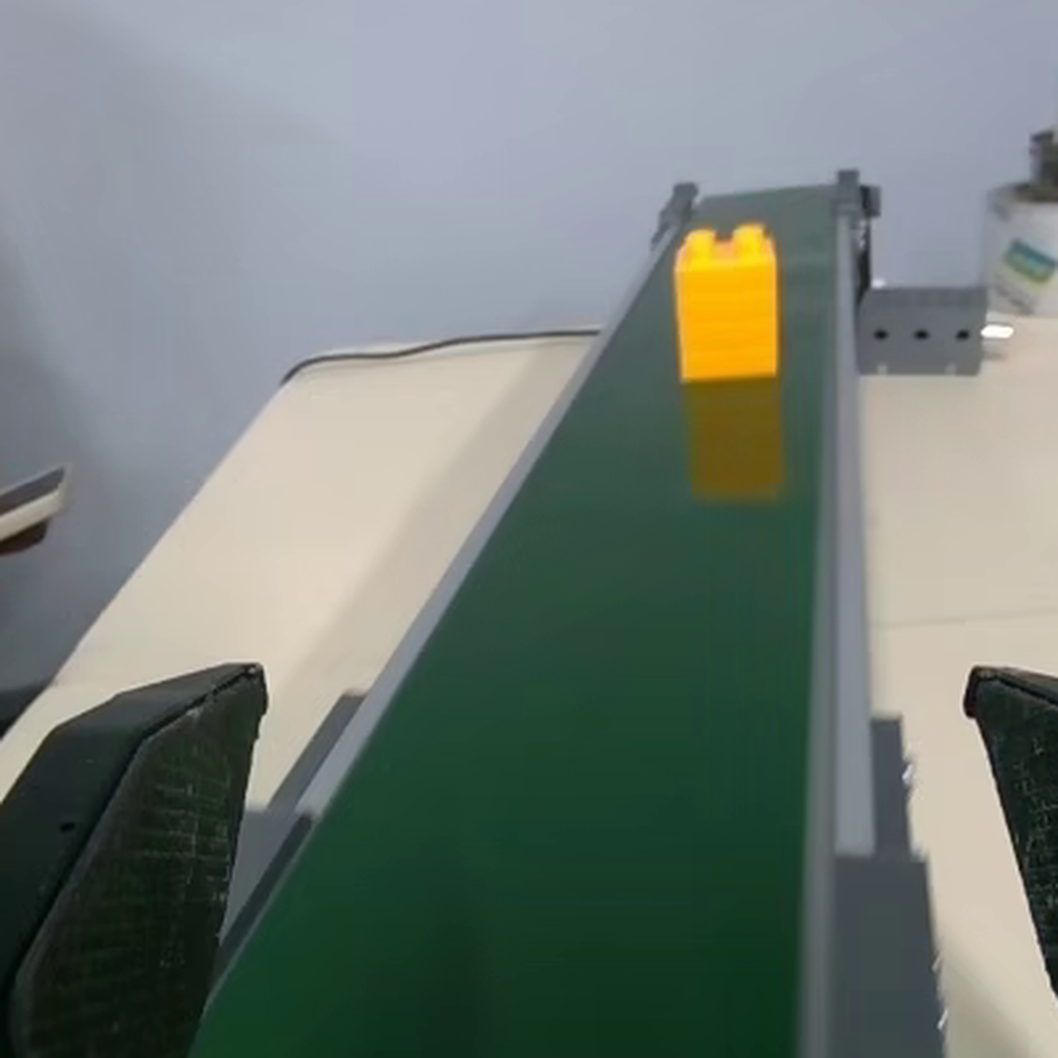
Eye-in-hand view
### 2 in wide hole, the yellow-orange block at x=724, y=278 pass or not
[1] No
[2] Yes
[2] Yes

